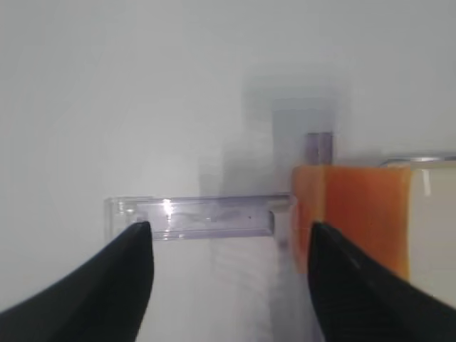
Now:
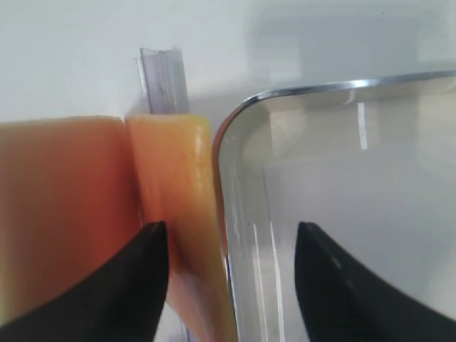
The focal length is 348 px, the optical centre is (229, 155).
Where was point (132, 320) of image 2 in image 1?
on the gripper
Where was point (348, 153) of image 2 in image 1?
[423, 197]
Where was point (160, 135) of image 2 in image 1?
[368, 177]
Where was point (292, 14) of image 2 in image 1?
[396, 118]
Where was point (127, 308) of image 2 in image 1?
on the gripper
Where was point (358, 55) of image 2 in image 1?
[430, 143]
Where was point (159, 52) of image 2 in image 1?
[318, 131]
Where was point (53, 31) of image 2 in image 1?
[254, 114]
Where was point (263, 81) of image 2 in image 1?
[378, 153]
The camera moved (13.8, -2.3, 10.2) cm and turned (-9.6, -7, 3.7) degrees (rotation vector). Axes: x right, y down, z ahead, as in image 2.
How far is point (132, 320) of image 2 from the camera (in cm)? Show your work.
Match in image 1: it moves with the camera, so can't triangulate
Depth ≈ 8.3 cm
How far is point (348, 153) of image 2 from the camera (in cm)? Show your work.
Match in image 1: (423, 197)
Lens distortion: small
With the camera's turn undone = (423, 197) rotated by (9.6, 7, -3.7) degrees = (483, 124)
Disparity in x = 483 - 348 = 135 px
Pixels from centre = 483 - 229 = 254 px
Depth = (focal length · move right - pixels from centre · move ahead) / disparity = (348 · 13.8 - 254 · 10.2) / 135 = (4802.4 - 2590.8) / 135 = 2211.6 / 135 = 16.4 cm
